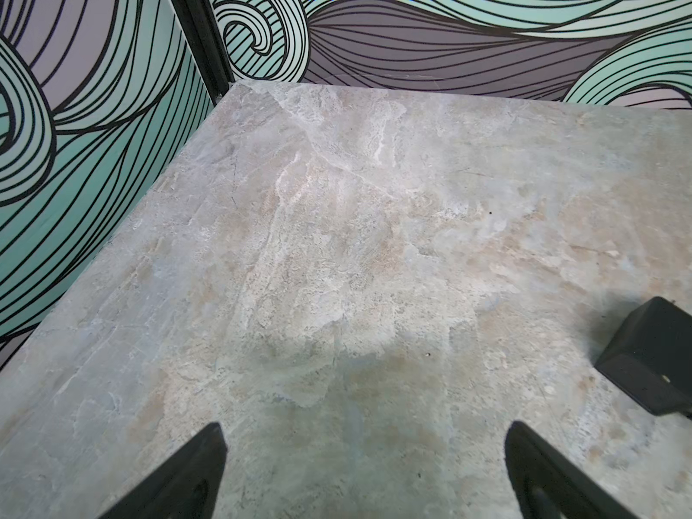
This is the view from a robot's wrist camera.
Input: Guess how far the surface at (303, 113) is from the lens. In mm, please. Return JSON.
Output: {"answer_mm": 339}
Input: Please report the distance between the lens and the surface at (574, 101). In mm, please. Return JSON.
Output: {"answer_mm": 349}
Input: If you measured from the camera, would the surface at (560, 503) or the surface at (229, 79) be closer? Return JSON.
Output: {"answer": "surface at (560, 503)"}
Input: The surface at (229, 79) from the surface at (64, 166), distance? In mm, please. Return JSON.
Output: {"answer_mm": 235}
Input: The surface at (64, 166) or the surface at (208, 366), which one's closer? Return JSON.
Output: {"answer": "surface at (208, 366)"}
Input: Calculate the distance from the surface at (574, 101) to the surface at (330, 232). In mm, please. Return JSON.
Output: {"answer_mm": 357}
